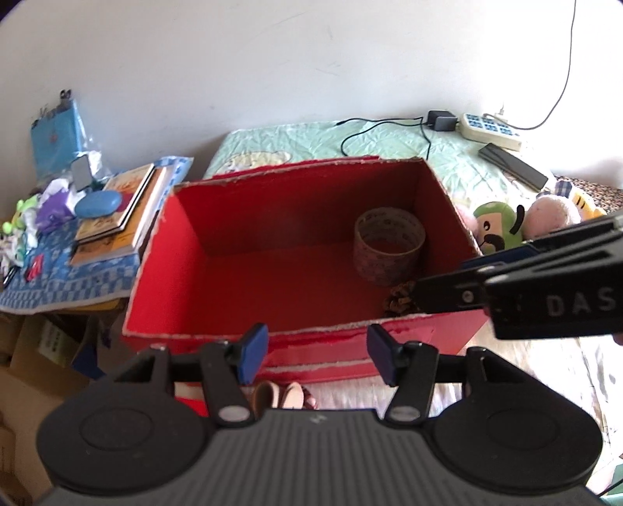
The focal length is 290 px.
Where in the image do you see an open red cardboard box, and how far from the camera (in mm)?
(241, 288), 355 mm

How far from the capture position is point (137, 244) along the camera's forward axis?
425 millimetres

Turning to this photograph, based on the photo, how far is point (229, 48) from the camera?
495 mm

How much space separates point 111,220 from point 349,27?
602mm

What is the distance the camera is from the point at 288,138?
2.011 feet

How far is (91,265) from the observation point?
1.355 ft

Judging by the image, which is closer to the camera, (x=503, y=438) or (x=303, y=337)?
(x=503, y=438)

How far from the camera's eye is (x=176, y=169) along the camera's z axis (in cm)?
56.4

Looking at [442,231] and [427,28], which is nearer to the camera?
[442,231]

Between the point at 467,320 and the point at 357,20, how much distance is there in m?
0.579

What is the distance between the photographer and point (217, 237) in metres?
0.348

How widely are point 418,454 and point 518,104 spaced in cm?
73.8

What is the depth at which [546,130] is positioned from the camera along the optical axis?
482 mm

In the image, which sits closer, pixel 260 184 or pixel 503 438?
pixel 503 438

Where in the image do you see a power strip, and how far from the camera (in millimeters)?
(493, 130), 489 millimeters

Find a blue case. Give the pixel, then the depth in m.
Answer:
(97, 204), 0.443 m

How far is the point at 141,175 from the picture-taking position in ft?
1.707

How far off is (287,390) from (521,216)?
0.311 metres

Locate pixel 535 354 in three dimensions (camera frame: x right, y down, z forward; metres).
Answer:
(0.256, 0.111, 0.246)

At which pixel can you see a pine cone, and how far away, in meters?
(401,300), 0.292 meters

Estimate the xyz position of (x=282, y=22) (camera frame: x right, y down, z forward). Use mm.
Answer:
(-69, -495, 446)
